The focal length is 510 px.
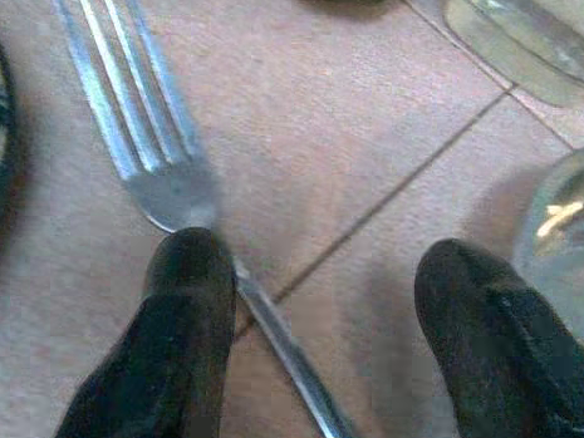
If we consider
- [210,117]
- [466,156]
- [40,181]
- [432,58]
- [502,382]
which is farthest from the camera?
[432,58]

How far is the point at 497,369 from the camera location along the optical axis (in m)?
0.068

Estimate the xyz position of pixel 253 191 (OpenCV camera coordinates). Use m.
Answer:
(-0.011, -0.008, 0.140)

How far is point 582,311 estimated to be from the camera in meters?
0.146

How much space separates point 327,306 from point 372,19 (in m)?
0.120

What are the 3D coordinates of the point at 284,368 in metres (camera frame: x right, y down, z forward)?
(-0.002, 0.035, 0.118)

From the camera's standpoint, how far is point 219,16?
17.0 cm

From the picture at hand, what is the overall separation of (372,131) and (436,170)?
2.4 cm

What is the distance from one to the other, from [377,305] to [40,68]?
0.112 meters

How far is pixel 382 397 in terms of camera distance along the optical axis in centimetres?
12.0

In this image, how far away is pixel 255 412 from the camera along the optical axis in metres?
0.111

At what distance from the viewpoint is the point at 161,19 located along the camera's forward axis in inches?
6.35

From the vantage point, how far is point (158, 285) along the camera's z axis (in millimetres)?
89

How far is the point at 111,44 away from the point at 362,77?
8.2cm

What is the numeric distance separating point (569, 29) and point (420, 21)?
0.178 ft

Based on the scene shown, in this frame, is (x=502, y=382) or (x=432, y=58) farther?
(x=432, y=58)

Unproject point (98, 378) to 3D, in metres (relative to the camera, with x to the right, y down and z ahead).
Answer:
(-0.025, 0.021, 0.065)

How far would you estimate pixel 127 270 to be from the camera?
0.119m

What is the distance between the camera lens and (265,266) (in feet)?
0.425

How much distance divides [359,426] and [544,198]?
0.249 feet

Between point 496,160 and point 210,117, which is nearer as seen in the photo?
point 210,117

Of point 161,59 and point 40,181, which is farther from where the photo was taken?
point 161,59

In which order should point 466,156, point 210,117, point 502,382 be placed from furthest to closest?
point 466,156, point 210,117, point 502,382
